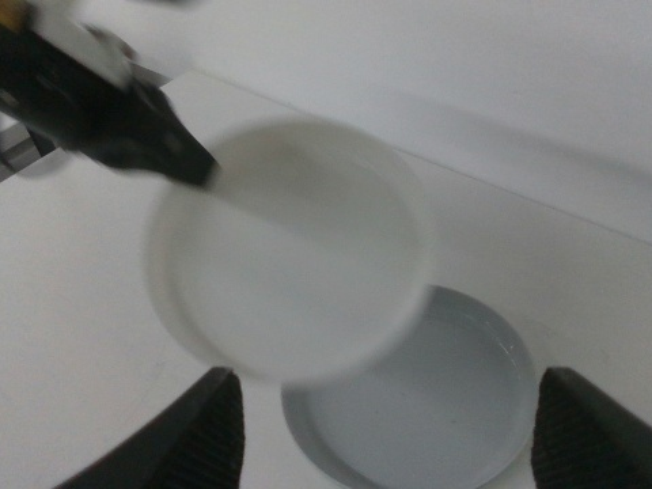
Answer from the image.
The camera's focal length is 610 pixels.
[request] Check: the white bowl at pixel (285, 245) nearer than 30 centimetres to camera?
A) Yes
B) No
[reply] B) No
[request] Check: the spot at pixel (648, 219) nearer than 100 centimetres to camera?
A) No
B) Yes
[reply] B) Yes
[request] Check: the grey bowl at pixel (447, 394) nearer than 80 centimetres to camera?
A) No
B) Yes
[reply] B) Yes
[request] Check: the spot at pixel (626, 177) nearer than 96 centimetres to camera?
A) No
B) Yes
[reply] B) Yes
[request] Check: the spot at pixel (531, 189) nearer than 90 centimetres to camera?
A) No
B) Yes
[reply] B) Yes
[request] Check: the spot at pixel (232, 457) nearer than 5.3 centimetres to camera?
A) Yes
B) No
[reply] B) No
